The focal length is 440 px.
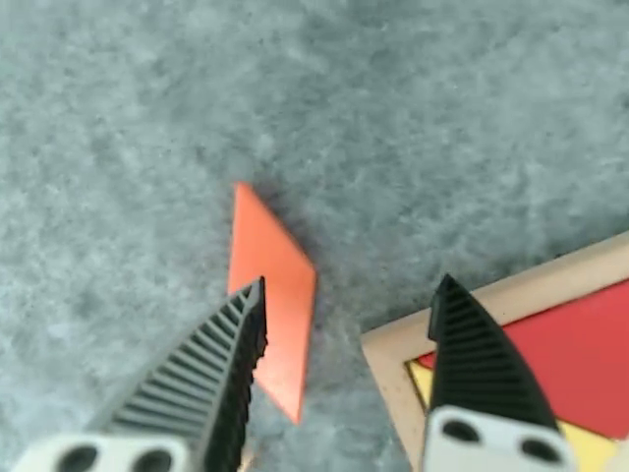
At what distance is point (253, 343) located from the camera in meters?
0.108

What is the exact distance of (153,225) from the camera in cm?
13.8

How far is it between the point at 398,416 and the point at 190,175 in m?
0.097

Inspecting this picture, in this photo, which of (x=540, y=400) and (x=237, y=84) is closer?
(x=540, y=400)

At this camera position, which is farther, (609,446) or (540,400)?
(609,446)

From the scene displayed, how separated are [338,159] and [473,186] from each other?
0.135ft

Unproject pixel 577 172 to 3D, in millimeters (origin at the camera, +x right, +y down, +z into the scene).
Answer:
(78, -19, 131)

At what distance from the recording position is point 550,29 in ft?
0.410

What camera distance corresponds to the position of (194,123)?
0.433 ft

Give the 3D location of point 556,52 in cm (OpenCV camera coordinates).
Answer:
(6.9, -5.2, 12.6)

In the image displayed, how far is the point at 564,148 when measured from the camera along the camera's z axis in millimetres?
130

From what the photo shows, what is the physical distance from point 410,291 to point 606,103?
0.078 meters

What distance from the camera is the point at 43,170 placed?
13.6cm

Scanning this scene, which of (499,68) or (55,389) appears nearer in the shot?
(499,68)

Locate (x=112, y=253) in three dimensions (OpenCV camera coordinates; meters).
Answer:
(-0.063, 0.005, 0.140)

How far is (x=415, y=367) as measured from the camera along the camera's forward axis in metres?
0.134

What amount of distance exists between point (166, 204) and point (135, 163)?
0.015 m

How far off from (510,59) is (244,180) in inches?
3.32

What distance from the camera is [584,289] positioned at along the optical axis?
13.0 centimetres

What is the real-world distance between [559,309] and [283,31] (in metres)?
0.113

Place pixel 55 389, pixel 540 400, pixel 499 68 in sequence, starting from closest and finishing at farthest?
1. pixel 540 400
2. pixel 499 68
3. pixel 55 389

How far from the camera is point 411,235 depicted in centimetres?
13.6

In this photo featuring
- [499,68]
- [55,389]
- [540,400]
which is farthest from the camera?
[55,389]
